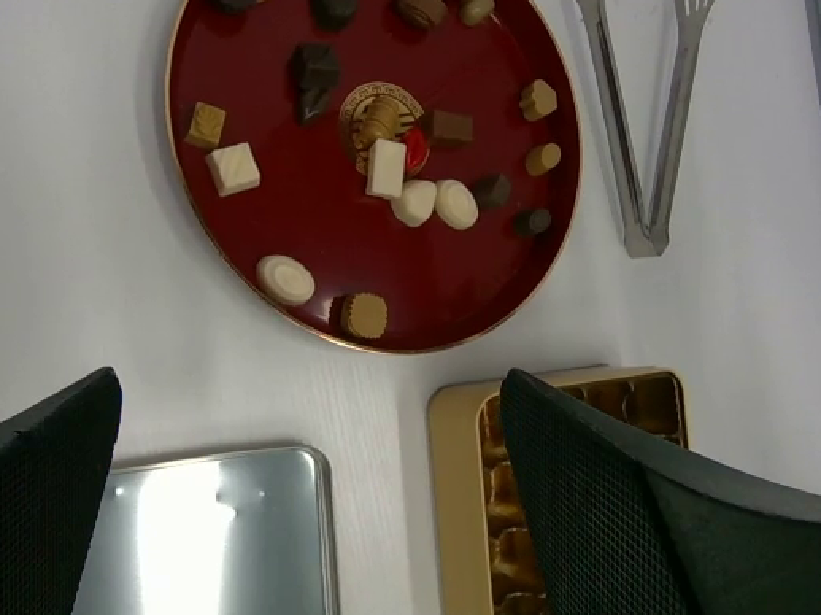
Of the silver lid at (211, 563) and the red plate at (481, 269), which is farther away from the fingertips on the gripper?
red plate

Please indicate whether the gridded tin at (458, 515) is to the left or right of the robot's gripper in the image.
right

is the chocolate at (388, 167) right of my fingertips? Answer yes or no.
yes

